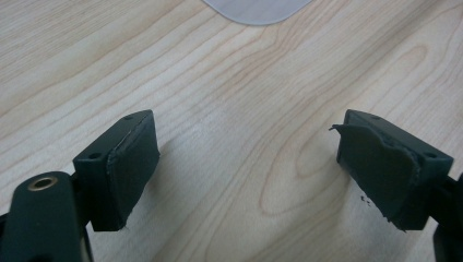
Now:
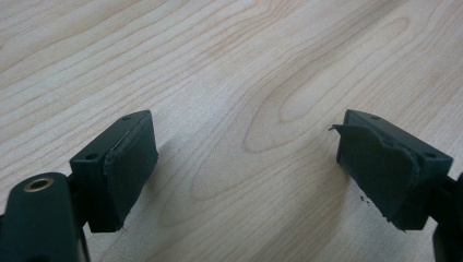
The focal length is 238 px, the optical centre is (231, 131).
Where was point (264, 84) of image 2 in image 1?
[277, 131]
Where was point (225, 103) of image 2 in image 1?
[236, 156]
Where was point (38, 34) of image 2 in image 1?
[24, 80]
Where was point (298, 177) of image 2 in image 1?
[322, 243]
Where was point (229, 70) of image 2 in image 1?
[238, 116]
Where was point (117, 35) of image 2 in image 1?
[111, 78]
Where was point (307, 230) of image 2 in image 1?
out of view
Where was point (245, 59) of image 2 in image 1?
[254, 102]
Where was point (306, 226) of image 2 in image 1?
out of view
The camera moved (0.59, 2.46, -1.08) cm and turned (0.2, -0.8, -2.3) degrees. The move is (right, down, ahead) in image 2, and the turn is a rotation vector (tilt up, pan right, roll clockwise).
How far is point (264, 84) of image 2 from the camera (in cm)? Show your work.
Match in image 1: (277, 131)
Lens distortion: small
With the camera's turn undone = (277, 131) rotated by (-0.2, 0.8, 2.3) degrees = (280, 134)
Parallax in y = 134 - 84 = 50 px
Pixels from centre = 134 - 131 = 3 px
Depth = (focal length * move down - pixels from centre * move ahead) / parallax = (238 * 2.46 - 3 * (-1.08)) / 50 = (585.48 - (-3.24)) / 50 = 588.72 / 50 = 11.8 cm
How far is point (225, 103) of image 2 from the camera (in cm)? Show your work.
Match in image 1: (236, 156)
Lens distortion: small
With the camera's turn undone = (236, 156) rotated by (-0.2, 0.8, 2.3) degrees = (238, 157)
Parallax in y = 157 - 103 = 54 px
Pixels from centre = 157 - 131 = 26 px
Depth = (focal length * move down - pixels from centre * move ahead) / parallax = (238 * 2.46 - 26 * (-1.08)) / 54 = (585.48 - (-28.08)) / 54 = 613.56 / 54 = 11.4 cm
